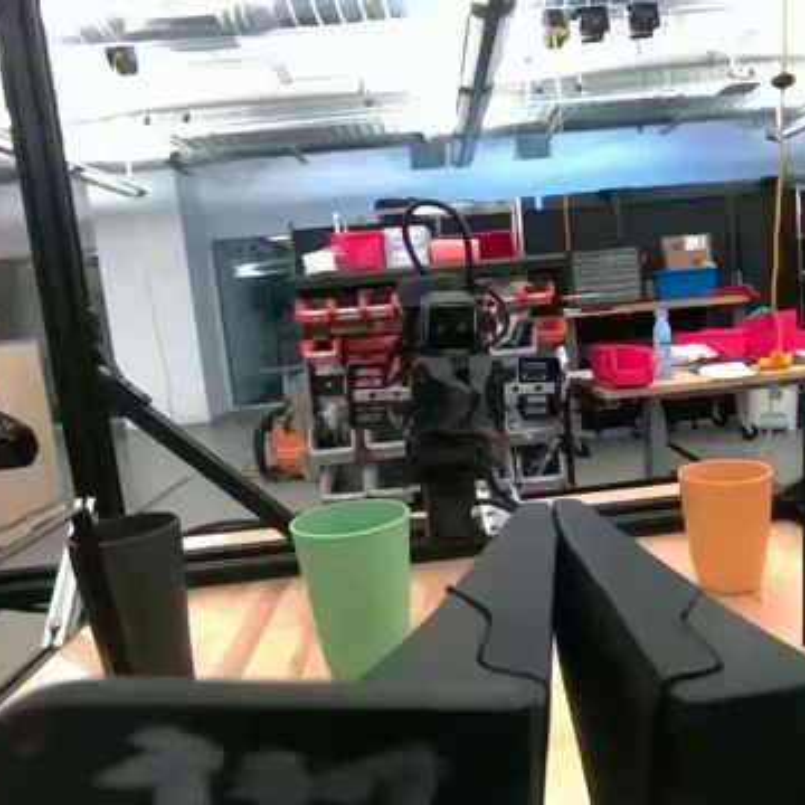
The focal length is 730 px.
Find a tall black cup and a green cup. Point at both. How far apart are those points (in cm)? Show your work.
Tall black cup: pixel (128, 562), depth: about 48.6 cm
Green cup: pixel (363, 595), depth: about 49.5 cm
Difference across the image: about 16.0 cm
Depth difference = 49.5 - 48.6 = 0.9 cm
Straight-line distance = sqrt(difference across the image^2 + depth difference^2) = sqrt(16.0^2 + 0.9^2) = 16.0 cm
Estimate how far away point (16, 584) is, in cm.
75.9
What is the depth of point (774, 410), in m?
4.816
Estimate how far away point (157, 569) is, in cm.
50.3
